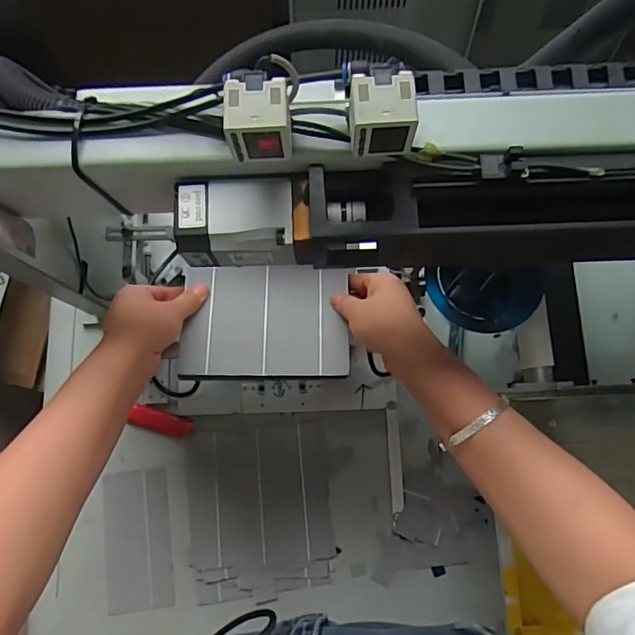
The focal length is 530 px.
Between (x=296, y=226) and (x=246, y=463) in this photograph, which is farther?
(x=246, y=463)

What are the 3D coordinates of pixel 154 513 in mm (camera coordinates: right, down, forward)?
(-195, 234, 629)

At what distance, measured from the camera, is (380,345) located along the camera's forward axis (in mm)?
419

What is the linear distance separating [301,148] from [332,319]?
0.226 m

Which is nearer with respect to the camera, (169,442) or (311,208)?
(311,208)

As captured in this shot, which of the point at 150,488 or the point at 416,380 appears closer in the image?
the point at 416,380

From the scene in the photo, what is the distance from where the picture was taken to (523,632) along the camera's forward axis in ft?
1.616

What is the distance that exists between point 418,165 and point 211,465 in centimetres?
47.1

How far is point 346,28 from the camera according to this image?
2.657 ft

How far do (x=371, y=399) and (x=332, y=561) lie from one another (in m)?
0.194

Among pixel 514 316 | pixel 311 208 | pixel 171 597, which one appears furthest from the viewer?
pixel 171 597

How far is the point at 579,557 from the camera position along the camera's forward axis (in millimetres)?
327

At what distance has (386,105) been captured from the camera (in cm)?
24.7

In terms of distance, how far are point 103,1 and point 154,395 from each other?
102.7 centimetres

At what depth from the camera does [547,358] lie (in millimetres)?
549

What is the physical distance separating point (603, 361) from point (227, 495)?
19.74 inches

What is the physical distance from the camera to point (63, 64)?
1.294 metres

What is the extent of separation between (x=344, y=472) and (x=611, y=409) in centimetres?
30.2

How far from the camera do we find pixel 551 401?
1.761 ft

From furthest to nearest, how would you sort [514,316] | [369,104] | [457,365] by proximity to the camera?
[514,316] > [457,365] > [369,104]

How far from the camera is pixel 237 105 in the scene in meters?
0.247

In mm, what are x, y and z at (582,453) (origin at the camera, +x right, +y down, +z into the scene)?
(269, 138, 534)

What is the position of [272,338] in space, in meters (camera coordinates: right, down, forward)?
(-0.042, 0.020, 0.494)
